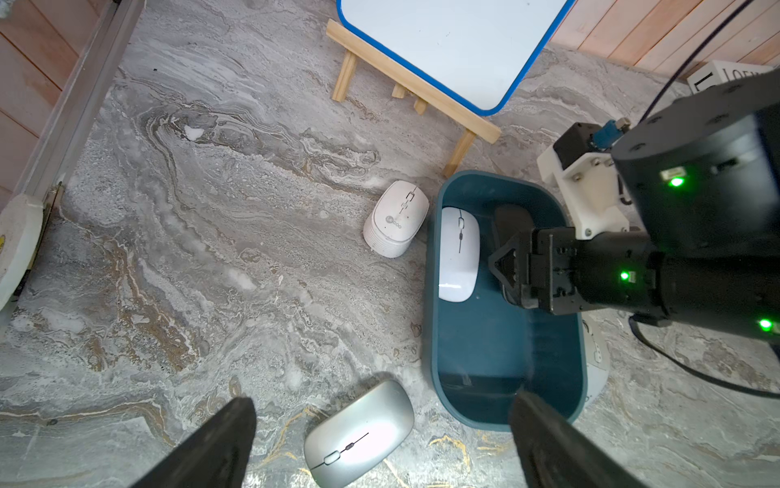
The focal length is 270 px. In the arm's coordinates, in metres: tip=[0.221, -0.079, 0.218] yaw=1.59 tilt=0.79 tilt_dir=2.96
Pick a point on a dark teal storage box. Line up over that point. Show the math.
Dark teal storage box: at (497, 348)
Going straight down, the gripper lands at: (346, 359)
Offset right in the image ≈ 0.175 m
Offset up in the image ≈ 0.010 m
Image right, in the arm's axes = (cos(yaw), sin(yaw)) = (cos(1.59), sin(1.59)) = (-0.019, 1.000)
Image up, in the arm's axes = (-sin(yaw), cos(yaw)) = (-1.000, -0.019)
Move = offset right × image right + offset up × image up = 0.175 × (-0.019, 1.000) + 0.010 × (-1.000, -0.019) = (-0.013, 0.175) m
New position = tip + move = (0.221, -0.079) + (-0.013, 0.175) = (0.208, 0.096) m
Distance to move = √((-0.013)² + 0.175²) = 0.175 m
Lined up before moving (within 0.02 m)? 0.175 ≥ 0.02, so no
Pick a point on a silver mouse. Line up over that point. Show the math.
Silver mouse: at (347, 444)
Going straight down, the gripper lands at: (346, 359)
Offset right in the image ≈ 0.004 m
Offset up in the image ≈ -0.069 m
Image right, in the arm's axes = (cos(yaw), sin(yaw)) = (cos(1.59), sin(1.59)) = (-0.019, 1.000)
Image up, in the arm's axes = (-sin(yaw), cos(yaw)) = (-1.000, -0.019)
Move = offset right × image right + offset up × image up = 0.004 × (-0.019, 1.000) + (-0.069) × (-1.000, -0.019) = (0.069, 0.005) m
New position = tip + move = (0.221, -0.079) + (0.069, 0.005) = (0.290, -0.074) m
Distance to move = √(0.069² + 0.005²) = 0.069 m
Lined up before moving (within 0.02 m)? 0.069 ≥ 0.02, so no
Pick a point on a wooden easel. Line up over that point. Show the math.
Wooden easel: at (410, 83)
Going straight down, the gripper lands at: (346, 359)
Offset right in the image ≈ 0.053 m
Offset up in the image ≈ 0.267 m
Image right, in the arm's axes = (cos(yaw), sin(yaw)) = (cos(1.59), sin(1.59)) = (-0.019, 1.000)
Image up, in the arm's axes = (-sin(yaw), cos(yaw)) = (-1.000, -0.019)
Move = offset right × image right + offset up × image up = 0.053 × (-0.019, 1.000) + 0.267 × (-1.000, -0.019) = (-0.268, 0.048) m
New position = tip + move = (0.221, -0.079) + (-0.268, 0.048) = (-0.047, -0.031) m
Distance to move = √((-0.268)² + 0.048²) = 0.272 m
Lined up before moving (within 0.02 m)? 0.272 ≥ 0.02, so no
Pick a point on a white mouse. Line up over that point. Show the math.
White mouse: at (459, 253)
Going straight down, the gripper lands at: (346, 359)
Offset right in the image ≈ 0.121 m
Offset up in the image ≈ 0.106 m
Image right, in the arm's axes = (cos(yaw), sin(yaw)) = (cos(1.59), sin(1.59)) = (-0.019, 1.000)
Image up, in the arm's axes = (-sin(yaw), cos(yaw)) = (-1.000, -0.019)
Move = offset right × image right + offset up × image up = 0.121 × (-0.019, 1.000) + 0.106 × (-1.000, -0.019) = (-0.108, 0.119) m
New position = tip + move = (0.221, -0.079) + (-0.108, 0.119) = (0.113, 0.040) m
Distance to move = √((-0.108)² + 0.119²) = 0.161 m
Lined up before moving (within 0.02 m)? 0.161 ≥ 0.02, so no
